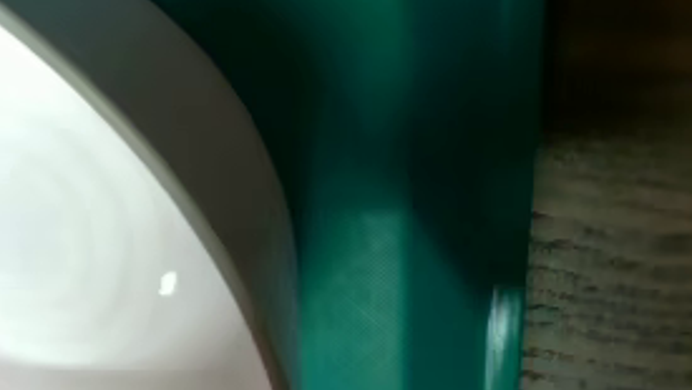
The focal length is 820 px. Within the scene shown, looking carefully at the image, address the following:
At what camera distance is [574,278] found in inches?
4.78

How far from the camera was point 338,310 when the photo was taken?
0.128m

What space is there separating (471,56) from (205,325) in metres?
0.054

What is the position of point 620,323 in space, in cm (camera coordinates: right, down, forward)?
(3.9, 1.8, 12.3)

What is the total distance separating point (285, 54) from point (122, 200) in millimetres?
31

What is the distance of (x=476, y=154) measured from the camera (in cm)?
11.3

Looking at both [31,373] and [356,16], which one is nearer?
[356,16]

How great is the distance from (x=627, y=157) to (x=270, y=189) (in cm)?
4.7

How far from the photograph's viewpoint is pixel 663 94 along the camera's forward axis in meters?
0.108

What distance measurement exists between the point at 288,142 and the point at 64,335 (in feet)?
0.165

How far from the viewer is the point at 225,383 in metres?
0.120

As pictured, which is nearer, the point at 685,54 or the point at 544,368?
the point at 685,54

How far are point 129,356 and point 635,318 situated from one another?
76 millimetres

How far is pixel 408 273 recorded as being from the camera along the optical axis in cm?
12.2

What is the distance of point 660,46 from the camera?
0.105m

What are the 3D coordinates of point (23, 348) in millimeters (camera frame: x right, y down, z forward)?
(-54, 26, 132)

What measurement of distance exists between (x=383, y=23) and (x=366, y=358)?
0.053 meters

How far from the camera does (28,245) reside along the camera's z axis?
123mm

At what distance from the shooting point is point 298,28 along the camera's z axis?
0.109m

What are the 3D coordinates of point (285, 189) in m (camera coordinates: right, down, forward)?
(-0.009, -0.001, 0.119)
